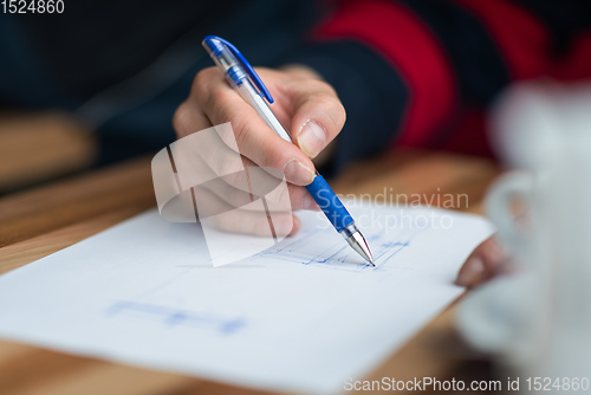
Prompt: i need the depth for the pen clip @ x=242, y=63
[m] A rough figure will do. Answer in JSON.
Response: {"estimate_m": 0.36}

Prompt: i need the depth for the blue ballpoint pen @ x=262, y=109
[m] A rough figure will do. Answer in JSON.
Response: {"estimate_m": 0.35}

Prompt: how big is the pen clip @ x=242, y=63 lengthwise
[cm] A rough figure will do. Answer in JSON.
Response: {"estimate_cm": 4}

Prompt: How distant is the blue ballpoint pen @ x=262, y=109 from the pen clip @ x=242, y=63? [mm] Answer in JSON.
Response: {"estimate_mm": 26}

